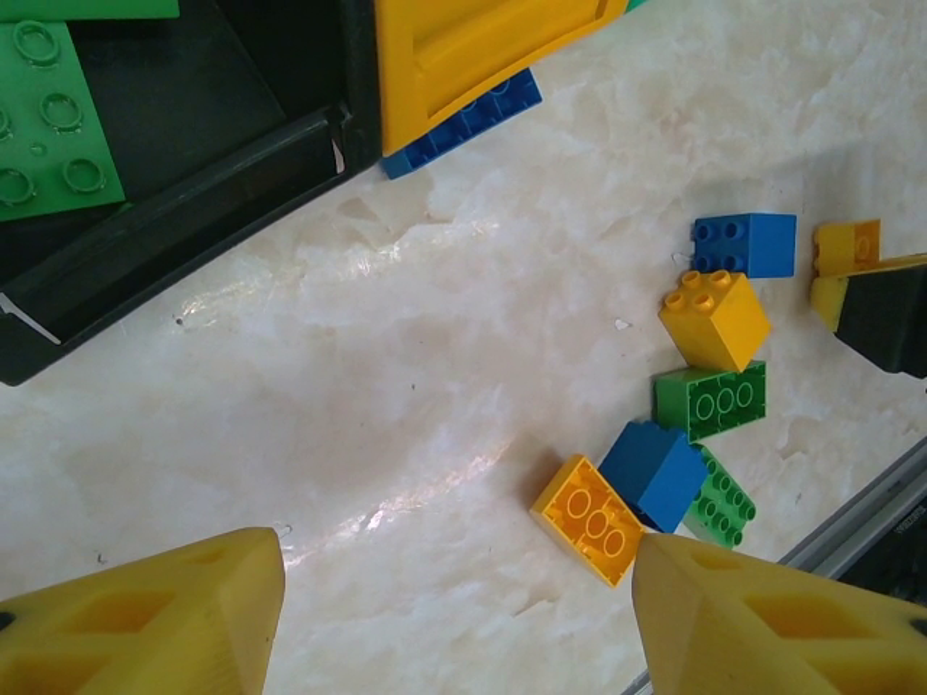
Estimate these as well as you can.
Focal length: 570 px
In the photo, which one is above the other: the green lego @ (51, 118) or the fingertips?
the green lego @ (51, 118)
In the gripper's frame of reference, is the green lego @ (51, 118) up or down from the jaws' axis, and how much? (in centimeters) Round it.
6 cm up
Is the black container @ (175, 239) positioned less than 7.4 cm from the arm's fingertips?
nope
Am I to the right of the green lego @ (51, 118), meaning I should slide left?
yep
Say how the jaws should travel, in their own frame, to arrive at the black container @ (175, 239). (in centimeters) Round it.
7 cm to the left, 3 cm up and 8 cm forward
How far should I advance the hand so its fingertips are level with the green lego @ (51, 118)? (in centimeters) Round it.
approximately 9 cm
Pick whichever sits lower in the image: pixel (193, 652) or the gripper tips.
pixel (193, 652)
